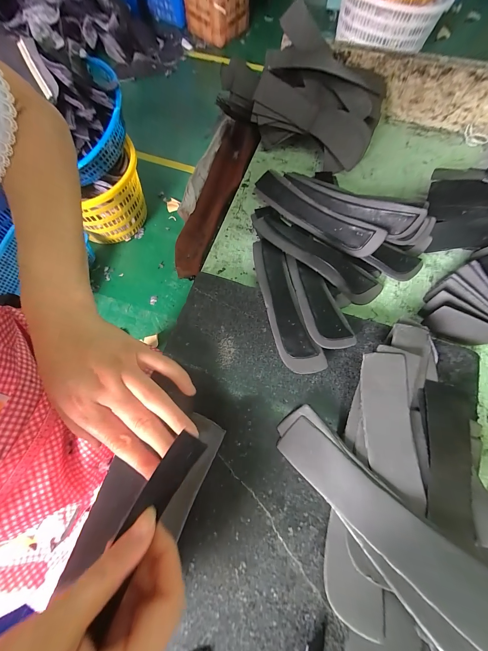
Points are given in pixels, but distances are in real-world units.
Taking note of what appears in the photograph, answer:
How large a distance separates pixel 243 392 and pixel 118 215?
1.120 metres

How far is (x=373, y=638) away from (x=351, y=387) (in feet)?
0.538

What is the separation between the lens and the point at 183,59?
163.7 centimetres

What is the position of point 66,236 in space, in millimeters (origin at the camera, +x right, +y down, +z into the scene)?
(-173, -87, 234)

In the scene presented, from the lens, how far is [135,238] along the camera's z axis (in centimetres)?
119.9

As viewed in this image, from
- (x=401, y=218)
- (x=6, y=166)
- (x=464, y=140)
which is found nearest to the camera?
(x=6, y=166)

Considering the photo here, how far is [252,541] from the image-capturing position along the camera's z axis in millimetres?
192

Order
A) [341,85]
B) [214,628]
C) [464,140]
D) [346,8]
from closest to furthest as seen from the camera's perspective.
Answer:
[214,628] < [341,85] < [464,140] < [346,8]

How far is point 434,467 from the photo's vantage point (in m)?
0.198

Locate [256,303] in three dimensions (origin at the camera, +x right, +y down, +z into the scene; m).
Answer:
(0.014, -0.023, 0.258)

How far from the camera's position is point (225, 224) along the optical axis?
0.322 m

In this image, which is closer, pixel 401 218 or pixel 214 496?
pixel 214 496

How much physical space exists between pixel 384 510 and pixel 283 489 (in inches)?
2.94

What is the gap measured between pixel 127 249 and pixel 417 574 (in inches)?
53.28

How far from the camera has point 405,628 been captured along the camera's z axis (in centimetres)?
15.6

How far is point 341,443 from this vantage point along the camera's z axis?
198 millimetres

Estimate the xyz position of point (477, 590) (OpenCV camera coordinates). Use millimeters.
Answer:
(138, 157, 142)

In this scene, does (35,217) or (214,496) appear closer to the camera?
(214,496)

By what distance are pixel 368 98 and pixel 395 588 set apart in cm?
50.1

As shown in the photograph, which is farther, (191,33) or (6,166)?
(191,33)

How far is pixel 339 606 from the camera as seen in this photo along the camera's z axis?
0.556 ft

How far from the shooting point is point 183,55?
64.67 inches

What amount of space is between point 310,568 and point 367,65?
1.934ft
